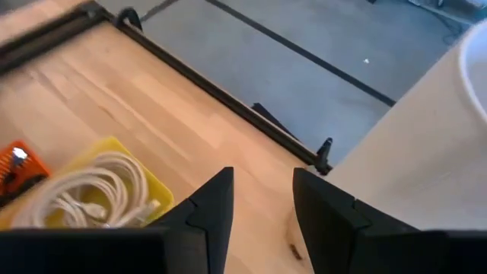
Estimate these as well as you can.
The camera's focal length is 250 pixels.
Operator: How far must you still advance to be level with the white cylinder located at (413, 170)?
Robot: Roughly 4.0 cm.
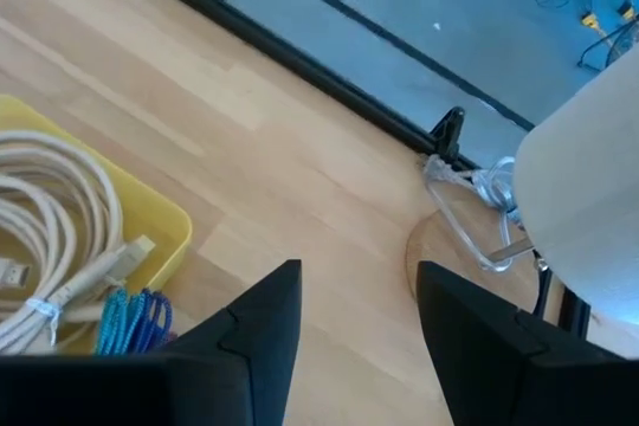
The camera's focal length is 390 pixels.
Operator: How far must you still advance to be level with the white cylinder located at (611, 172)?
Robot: Roughly 9.2 cm.
